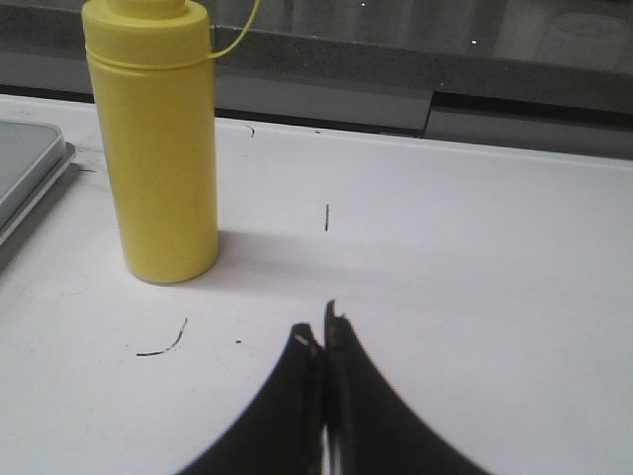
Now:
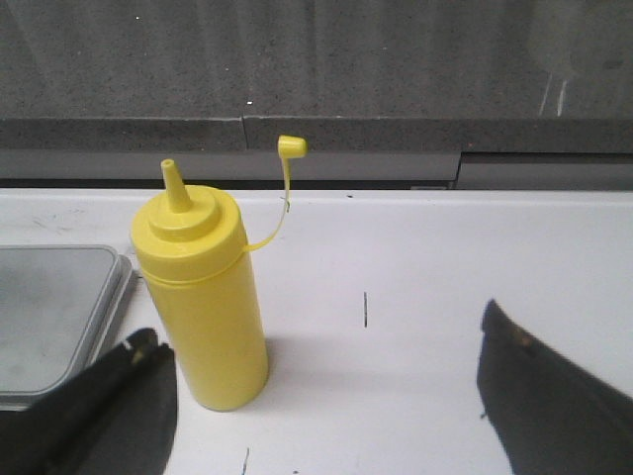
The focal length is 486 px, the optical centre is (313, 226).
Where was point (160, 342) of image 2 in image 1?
on the gripper
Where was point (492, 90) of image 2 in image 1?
[465, 40]
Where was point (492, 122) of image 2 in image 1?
[465, 59]
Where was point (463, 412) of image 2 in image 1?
[423, 305]
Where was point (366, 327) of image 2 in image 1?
[326, 231]
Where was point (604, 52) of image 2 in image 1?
[570, 31]
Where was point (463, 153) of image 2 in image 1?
[434, 96]
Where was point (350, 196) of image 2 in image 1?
[318, 132]
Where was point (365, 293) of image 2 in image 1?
[327, 205]
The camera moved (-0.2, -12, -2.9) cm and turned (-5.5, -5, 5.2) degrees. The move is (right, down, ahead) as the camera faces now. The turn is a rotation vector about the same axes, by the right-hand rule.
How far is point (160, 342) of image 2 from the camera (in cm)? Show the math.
In image 1: it moves with the camera, so can't triangulate
Depth ≈ 10.7 cm
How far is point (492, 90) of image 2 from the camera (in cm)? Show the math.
In image 1: (465, 40)
Lens distortion: small
Without the rotation = (465, 40) rotated by (5.5, 5, -5.2) degrees = (500, -39)
Shift in y = -39 - 90 = -129 px
Pixels from centre = -39 - 226 = -265 px
Depth = (focal length · move down - pixels from centre · move ahead) / shift = (486 · (-12) - (-265) · (-2.9)) / (-129) = (-5832 - 768.5) / (-129) = -6600.5 / (-129) = 51.2 cm
